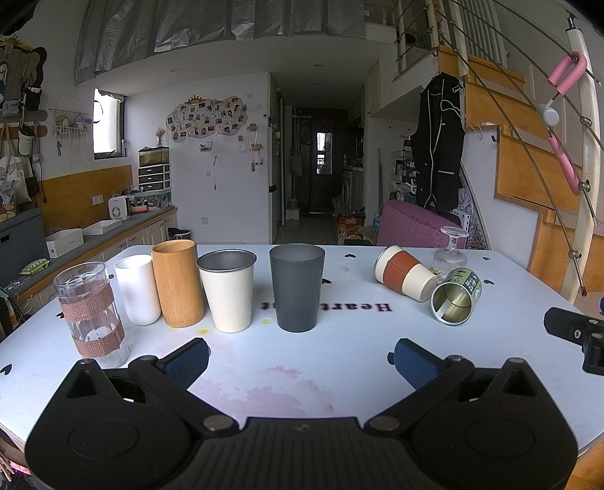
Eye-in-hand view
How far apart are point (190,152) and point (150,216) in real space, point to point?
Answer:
85.3 cm.
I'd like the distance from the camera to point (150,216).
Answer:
233.9 cm.
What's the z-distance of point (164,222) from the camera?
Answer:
262.7 cm.
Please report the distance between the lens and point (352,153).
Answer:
424.0 cm.
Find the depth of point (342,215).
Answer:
315.7 cm.
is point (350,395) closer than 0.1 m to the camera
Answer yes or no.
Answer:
No.
